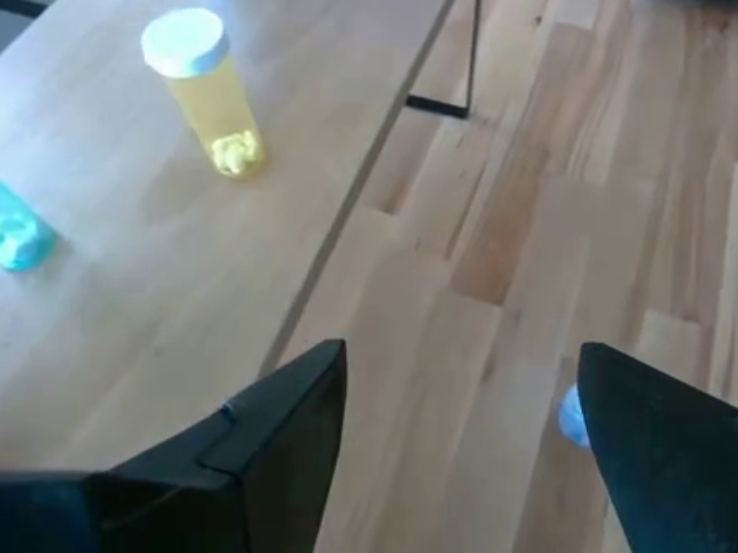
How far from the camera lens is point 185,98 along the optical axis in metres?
0.196

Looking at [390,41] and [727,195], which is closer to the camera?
[390,41]

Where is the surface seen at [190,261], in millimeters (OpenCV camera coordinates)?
(-67, -6, 214)

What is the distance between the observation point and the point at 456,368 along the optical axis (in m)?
0.333

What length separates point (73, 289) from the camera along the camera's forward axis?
0.214m

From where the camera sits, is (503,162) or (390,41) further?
(503,162)

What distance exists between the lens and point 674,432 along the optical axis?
0.070 meters

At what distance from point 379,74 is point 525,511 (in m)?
0.240

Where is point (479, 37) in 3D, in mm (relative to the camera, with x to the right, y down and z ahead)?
(98, -211, 470)

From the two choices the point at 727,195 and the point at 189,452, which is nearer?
the point at 189,452

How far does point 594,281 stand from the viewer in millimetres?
350

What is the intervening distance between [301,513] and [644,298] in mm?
324

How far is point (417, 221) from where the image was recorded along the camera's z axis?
387 mm

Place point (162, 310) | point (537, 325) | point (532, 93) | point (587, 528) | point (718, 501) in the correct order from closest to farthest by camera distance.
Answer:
point (718, 501) → point (162, 310) → point (587, 528) → point (537, 325) → point (532, 93)

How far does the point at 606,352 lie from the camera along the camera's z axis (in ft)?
0.313

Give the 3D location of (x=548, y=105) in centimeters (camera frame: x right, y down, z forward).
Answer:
(14.5, -13.9, 42.5)

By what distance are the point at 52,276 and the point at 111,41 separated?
133 millimetres

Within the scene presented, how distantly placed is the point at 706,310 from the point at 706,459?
0.320m

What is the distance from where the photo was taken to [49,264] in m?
0.220

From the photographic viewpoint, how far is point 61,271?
219 millimetres

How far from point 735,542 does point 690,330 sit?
12.27 inches

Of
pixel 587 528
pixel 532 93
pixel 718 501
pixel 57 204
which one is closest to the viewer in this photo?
pixel 718 501

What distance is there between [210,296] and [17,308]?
0.235ft
